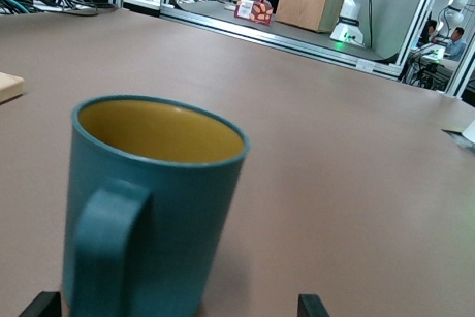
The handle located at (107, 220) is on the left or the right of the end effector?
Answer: Left
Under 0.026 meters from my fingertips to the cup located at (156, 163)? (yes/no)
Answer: No
